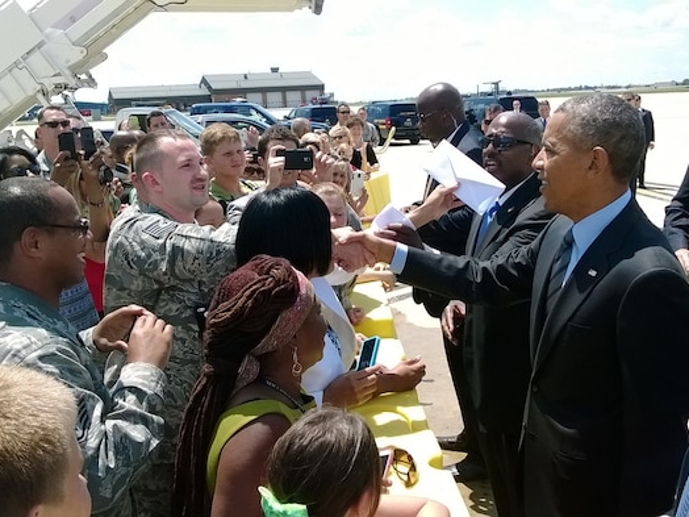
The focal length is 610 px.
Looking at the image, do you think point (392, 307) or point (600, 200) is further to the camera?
point (392, 307)

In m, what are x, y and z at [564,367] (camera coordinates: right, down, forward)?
(0.82, 0.41, 2.26)

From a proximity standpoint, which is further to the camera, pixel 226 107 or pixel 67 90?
pixel 226 107

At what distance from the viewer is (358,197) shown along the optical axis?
6.75 metres

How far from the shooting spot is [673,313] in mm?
2011

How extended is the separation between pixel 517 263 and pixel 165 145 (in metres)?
1.68

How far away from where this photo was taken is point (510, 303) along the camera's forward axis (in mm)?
2868

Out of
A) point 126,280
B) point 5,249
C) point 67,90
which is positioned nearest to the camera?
point 5,249

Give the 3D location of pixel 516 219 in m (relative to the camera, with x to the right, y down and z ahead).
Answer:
(0.92, -0.21, 3.24)

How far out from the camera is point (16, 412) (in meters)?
1.08

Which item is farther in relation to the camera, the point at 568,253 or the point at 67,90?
the point at 67,90

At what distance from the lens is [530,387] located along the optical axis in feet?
8.08

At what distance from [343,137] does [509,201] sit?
6818 mm

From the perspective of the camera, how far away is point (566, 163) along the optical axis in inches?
91.4

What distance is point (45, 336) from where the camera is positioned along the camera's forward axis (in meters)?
1.79

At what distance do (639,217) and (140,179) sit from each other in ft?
6.87

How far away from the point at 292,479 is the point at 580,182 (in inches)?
62.2

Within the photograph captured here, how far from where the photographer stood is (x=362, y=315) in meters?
3.86

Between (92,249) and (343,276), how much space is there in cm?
177

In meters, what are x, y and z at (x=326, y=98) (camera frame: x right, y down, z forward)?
(-1.41, -12.90, 49.08)

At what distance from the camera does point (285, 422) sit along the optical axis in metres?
1.65

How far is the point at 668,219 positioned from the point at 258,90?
6238cm

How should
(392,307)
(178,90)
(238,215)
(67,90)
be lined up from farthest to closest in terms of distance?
1. (178,90)
2. (67,90)
3. (392,307)
4. (238,215)
